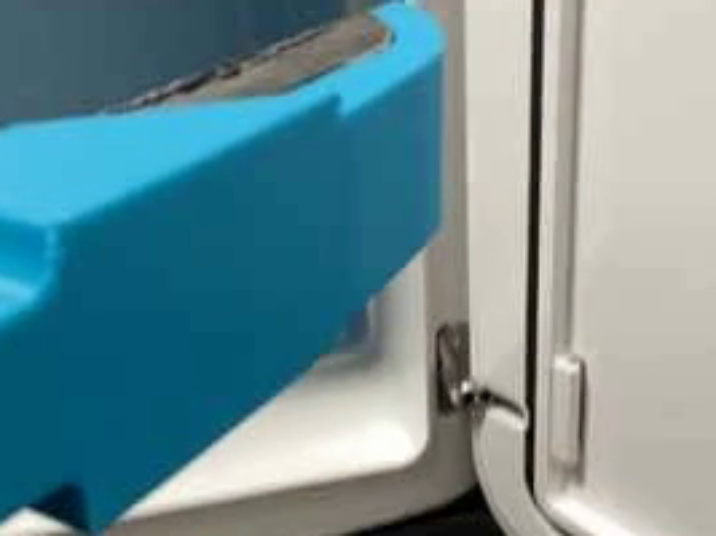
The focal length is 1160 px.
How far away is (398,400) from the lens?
413mm

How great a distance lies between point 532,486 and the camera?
37.0 cm

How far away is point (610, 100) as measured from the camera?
30.1 centimetres

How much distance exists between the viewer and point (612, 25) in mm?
293

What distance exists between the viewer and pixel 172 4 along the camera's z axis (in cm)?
53.2

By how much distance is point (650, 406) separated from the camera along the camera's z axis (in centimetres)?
32.2

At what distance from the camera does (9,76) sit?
524 mm

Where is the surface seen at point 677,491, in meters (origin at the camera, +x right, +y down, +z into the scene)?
(0.089, 0.062, 0.323)

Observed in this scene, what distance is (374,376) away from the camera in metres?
0.434

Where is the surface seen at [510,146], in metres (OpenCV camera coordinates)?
(0.043, -0.035, 0.329)

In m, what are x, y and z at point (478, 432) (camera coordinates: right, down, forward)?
(0.040, 0.054, 0.382)

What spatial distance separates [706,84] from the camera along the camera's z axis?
0.276 metres
